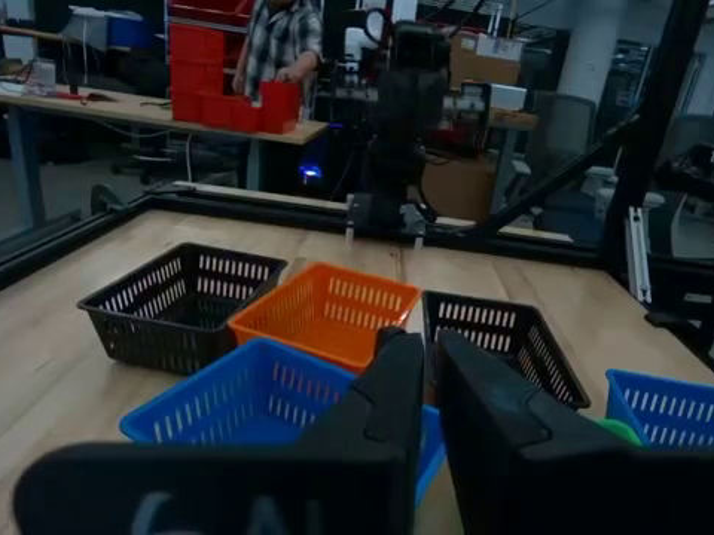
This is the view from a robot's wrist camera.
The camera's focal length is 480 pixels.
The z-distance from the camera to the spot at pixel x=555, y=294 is 0.65 m.
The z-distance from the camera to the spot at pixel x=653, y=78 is 0.67 m.
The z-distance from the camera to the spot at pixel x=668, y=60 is 0.65 m.
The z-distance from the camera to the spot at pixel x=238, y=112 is 2.25 m.
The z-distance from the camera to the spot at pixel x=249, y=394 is 0.35 m.
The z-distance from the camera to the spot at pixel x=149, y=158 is 3.69 m.
